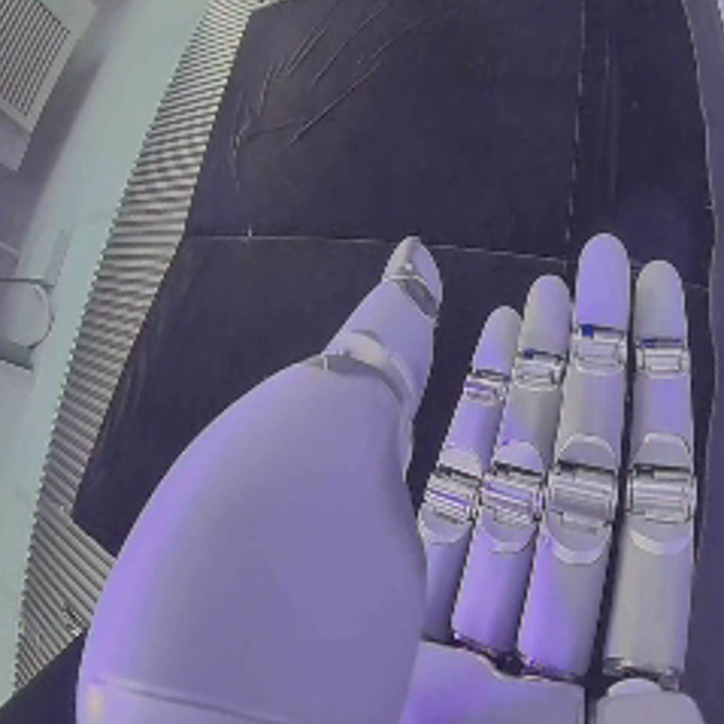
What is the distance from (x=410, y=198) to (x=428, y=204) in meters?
0.045

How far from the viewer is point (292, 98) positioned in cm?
109.7

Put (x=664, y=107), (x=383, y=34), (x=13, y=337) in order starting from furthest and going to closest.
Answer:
(x=13, y=337) > (x=383, y=34) > (x=664, y=107)

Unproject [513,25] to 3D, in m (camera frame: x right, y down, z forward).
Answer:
(0.358, -0.653, 0.842)

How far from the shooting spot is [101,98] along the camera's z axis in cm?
162.7

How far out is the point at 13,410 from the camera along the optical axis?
1.433 meters

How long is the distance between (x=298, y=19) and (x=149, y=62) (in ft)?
2.816

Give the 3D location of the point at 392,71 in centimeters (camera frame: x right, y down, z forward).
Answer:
(7.5, -59.4, 96.2)

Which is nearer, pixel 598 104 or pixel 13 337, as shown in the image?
pixel 598 104

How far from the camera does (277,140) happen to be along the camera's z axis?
108.3 cm

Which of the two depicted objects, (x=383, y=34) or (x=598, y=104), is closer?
(x=598, y=104)

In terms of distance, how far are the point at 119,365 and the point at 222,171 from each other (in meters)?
0.591

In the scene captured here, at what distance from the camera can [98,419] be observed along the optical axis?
1.199 metres

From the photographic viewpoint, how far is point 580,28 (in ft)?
2.521

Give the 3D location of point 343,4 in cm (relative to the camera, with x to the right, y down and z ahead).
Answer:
(-5.7, -87.9, 110.2)

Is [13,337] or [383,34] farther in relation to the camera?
[13,337]

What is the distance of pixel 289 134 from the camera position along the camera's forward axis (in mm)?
1069

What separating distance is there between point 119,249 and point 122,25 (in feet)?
4.058

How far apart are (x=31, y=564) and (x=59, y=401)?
20.86 inches

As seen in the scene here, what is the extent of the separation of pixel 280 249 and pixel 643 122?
846 millimetres

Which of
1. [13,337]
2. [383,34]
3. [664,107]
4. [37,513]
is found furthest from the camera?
[13,337]

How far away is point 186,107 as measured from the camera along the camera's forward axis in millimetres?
1372

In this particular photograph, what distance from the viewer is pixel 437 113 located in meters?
0.880
